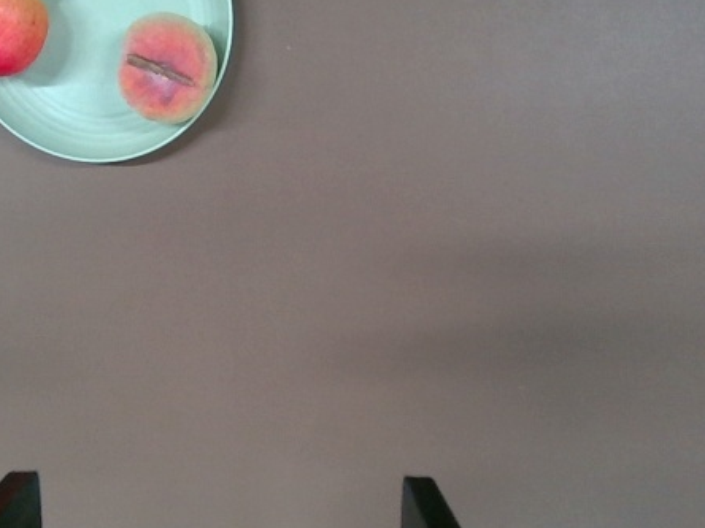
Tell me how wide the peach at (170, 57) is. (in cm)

It measures about 6.9cm.

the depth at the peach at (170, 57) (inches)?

I'd estimate 17.9in.

